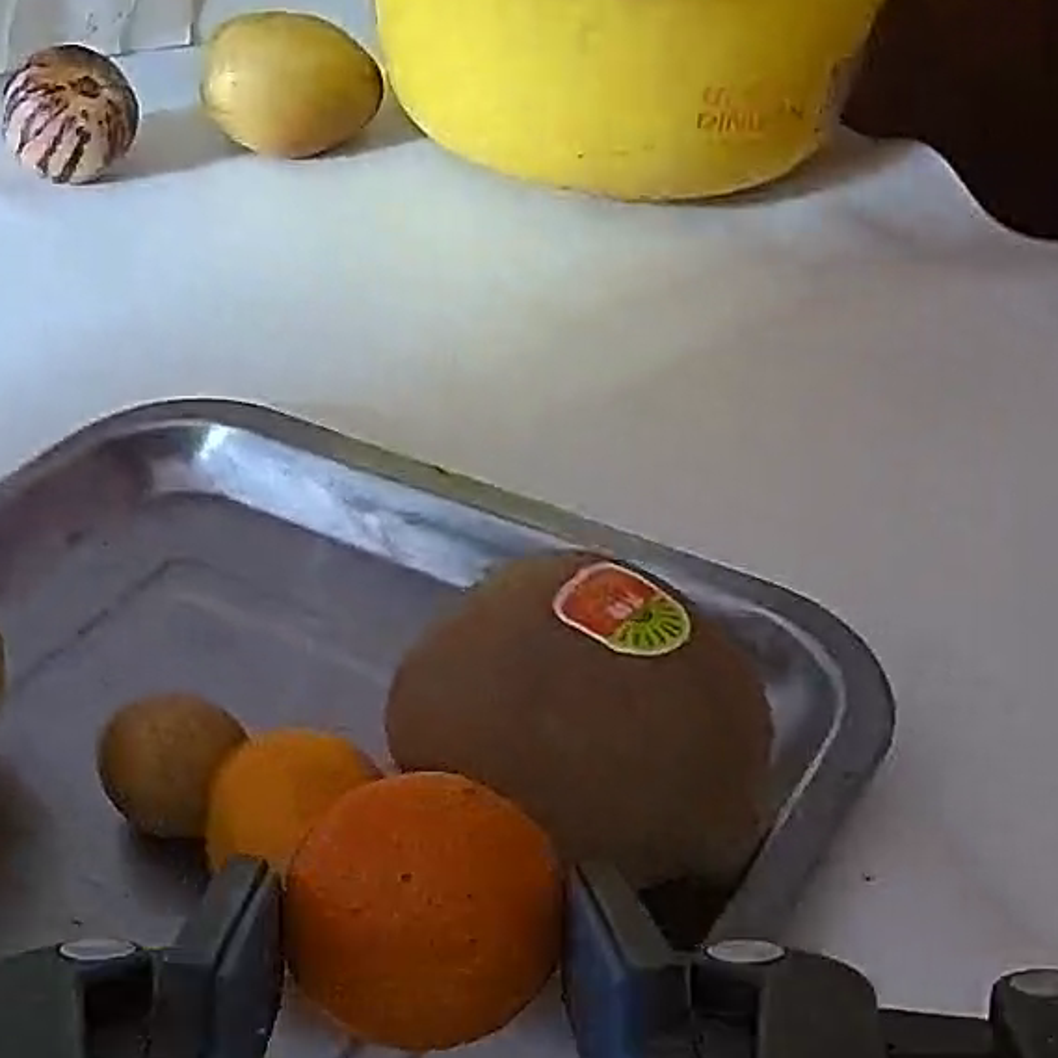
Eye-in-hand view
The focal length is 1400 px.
The estimated width of the yellow fruit is 6.6 centimetres.
Along the camera's viewing axis, the sticker is 22.0 centimetres out.
